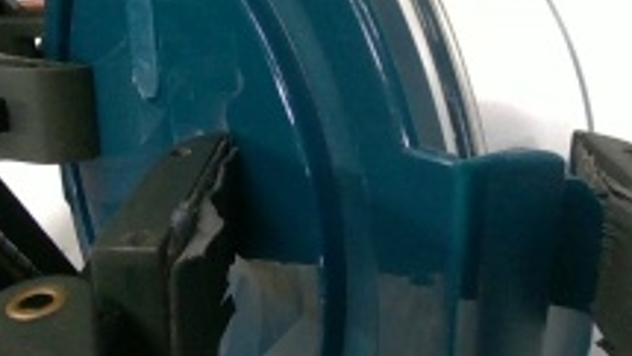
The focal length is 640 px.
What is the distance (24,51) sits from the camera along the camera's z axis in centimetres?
20.7

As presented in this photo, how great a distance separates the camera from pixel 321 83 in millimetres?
80

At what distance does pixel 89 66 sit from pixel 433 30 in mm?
104

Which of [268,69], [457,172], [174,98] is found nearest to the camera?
[457,172]

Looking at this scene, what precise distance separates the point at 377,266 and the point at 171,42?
55 mm

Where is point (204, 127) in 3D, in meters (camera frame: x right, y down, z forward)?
(-0.018, -0.008, 0.103)

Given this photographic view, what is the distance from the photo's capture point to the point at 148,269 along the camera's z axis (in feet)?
0.22

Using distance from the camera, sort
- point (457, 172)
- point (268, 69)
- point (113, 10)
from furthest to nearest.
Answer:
point (113, 10) → point (268, 69) → point (457, 172)

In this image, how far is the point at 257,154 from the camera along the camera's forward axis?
0.301 ft

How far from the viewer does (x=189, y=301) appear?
74 millimetres

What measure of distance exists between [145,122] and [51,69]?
0.03 meters

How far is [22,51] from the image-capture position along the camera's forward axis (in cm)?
20.7

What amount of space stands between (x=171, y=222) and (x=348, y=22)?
31mm

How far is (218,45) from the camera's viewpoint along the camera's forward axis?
95 mm

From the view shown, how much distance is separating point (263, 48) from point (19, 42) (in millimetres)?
151

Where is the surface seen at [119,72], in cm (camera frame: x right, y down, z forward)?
(-4.3, -2.3, 14.0)

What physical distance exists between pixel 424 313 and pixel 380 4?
0.04 m

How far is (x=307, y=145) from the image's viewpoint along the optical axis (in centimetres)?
8.2

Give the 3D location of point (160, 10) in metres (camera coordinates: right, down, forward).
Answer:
(-0.027, -0.029, 0.111)

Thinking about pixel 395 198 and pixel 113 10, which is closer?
pixel 395 198

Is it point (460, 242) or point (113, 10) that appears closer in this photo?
point (460, 242)

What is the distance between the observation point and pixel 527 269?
0.07 meters
